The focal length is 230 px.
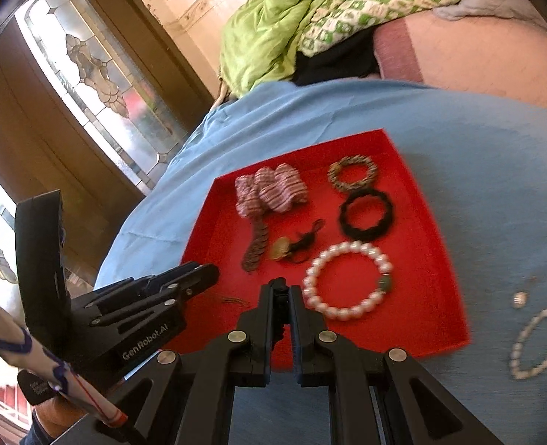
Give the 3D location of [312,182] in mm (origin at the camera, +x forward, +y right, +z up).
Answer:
(270, 46, 49)

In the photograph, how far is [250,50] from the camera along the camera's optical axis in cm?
49.9

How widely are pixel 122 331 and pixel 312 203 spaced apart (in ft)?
0.696

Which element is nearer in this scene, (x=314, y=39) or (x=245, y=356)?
(x=245, y=356)

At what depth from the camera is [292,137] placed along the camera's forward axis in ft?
1.229

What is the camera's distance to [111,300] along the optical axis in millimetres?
143

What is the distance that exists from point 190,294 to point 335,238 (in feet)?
0.440

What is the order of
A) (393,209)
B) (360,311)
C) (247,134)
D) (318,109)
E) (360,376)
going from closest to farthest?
1. (360,376)
2. (360,311)
3. (393,209)
4. (318,109)
5. (247,134)

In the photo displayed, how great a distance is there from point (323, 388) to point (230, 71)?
769 millimetres

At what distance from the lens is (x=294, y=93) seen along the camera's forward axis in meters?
0.445

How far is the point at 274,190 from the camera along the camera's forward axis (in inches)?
9.54

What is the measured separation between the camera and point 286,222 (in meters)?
0.244

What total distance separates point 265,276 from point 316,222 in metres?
0.072

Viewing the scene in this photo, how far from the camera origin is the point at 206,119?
68.7cm

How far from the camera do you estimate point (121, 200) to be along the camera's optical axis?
31.23 inches

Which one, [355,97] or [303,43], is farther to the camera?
[303,43]

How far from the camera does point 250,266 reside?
214mm

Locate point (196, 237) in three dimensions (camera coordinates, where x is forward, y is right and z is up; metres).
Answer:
(0.257, -0.090, -0.017)

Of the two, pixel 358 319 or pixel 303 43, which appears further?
pixel 303 43

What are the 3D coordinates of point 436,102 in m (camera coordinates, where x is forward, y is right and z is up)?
(0.281, 0.281, 0.213)

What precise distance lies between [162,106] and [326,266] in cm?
105.4

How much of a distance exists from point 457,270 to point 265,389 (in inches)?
6.83

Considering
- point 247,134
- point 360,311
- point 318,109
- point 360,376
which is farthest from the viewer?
point 247,134
